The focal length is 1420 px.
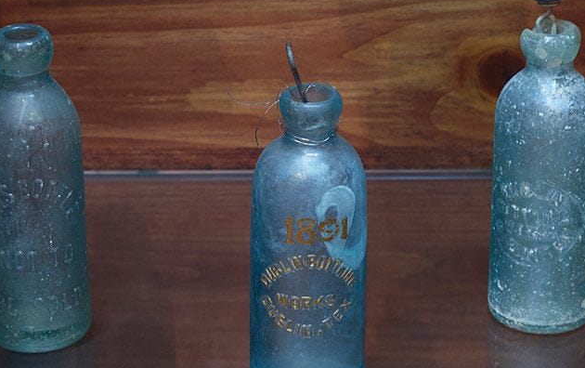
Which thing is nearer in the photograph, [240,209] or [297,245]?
[297,245]

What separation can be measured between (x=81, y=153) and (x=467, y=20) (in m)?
0.44

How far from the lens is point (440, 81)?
1.42 m

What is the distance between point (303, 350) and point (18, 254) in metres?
0.25

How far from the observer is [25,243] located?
1.15m

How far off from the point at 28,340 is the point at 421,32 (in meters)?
0.50

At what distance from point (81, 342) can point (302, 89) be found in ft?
0.97

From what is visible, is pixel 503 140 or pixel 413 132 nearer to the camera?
pixel 503 140

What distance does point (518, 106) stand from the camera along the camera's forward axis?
45.8 inches

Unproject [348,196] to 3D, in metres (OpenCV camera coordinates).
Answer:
(0.04, 0.01, 1.08)

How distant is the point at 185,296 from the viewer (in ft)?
4.09

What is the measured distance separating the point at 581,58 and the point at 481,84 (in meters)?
0.10

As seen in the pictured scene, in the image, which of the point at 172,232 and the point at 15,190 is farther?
the point at 172,232

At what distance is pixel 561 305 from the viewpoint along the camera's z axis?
1.19m

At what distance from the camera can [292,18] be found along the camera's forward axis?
140cm

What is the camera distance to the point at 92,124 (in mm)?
1435

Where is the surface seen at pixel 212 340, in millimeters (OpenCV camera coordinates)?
(-67, 130, 1182)

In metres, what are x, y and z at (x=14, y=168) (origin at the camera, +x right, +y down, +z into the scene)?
(-0.22, -0.01, 1.14)

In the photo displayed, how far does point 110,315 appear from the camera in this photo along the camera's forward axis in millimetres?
1223

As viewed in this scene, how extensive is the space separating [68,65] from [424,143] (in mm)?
366

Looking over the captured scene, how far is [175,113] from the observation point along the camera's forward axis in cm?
143
